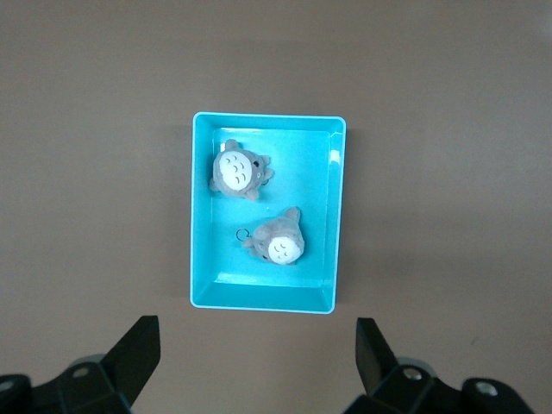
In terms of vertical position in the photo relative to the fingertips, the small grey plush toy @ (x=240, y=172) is further up.
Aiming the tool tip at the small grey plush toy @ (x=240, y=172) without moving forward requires 6 cm left and 9 cm up.
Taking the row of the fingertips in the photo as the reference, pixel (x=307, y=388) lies below it.
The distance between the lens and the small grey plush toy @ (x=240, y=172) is 57 cm.
